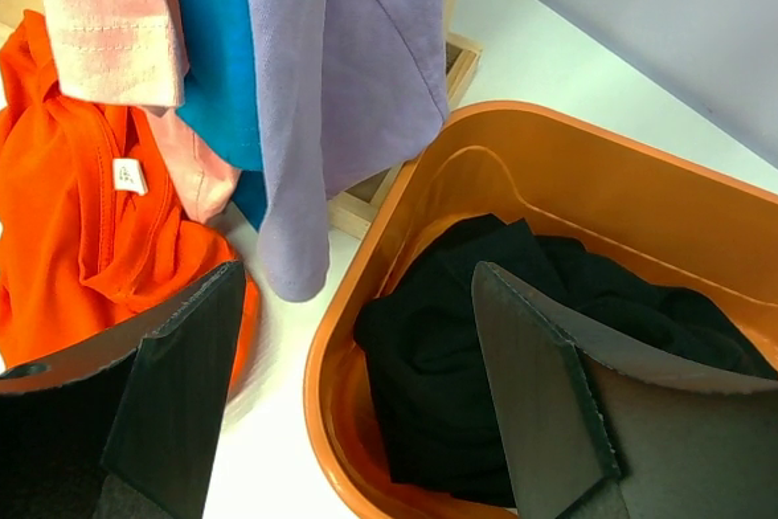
distance gripper fingertips→the orange bin seen at (676, 188), in centimeters?
The orange bin seen at (676, 188) is located 29.6cm from the end effector's fingertips.
Would the purple t-shirt seen at (334, 43) remain out ahead of the end effector after it moves 5.6cm forward? Return a boolean.
true
How far forward of the tool tip is the black garment seen at (443, 356), along the tool axis, in centimeters?
The black garment seen at (443, 356) lies ahead of the gripper tips, along the gripper axis, by 5.2cm.
Camera view: the purple t-shirt seen at (334, 43) left or right of the gripper?
For alignment with the purple t-shirt seen at (334, 43), the direction of travel is left.
Relative to the hand, does the black garment seen at (443, 356) fall on the left or right?
To grasp the black garment seen at (443, 356), the jaws have to slide right.
